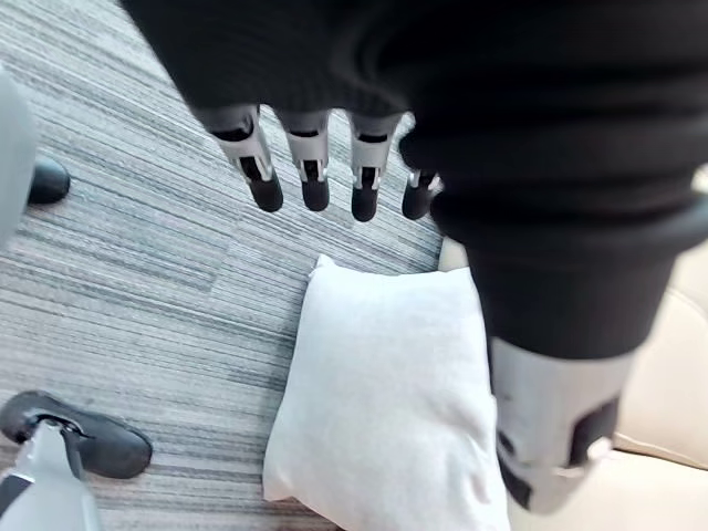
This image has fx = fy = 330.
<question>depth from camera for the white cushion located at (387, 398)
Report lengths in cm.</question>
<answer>39 cm</answer>
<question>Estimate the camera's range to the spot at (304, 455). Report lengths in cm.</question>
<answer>47 cm</answer>
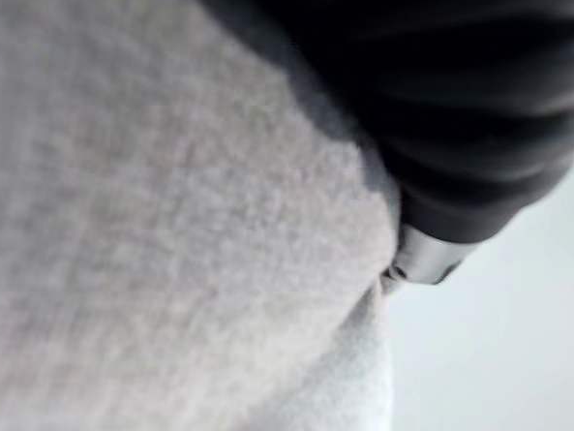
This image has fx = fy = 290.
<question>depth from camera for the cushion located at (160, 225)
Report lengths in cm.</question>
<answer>5 cm</answer>
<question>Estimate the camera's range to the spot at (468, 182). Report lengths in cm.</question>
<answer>6 cm</answer>
